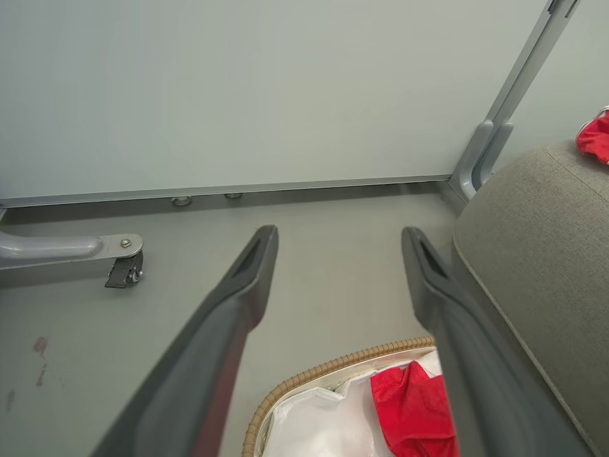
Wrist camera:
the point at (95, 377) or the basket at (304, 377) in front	the basket at (304, 377)
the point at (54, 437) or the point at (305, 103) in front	the point at (54, 437)
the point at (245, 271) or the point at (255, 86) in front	the point at (245, 271)
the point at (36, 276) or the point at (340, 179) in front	the point at (36, 276)
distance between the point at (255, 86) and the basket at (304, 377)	42.8 cm
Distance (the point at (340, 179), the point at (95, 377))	54.9 cm
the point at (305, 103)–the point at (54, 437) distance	59.3 cm
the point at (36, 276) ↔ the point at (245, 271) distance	62.5 cm
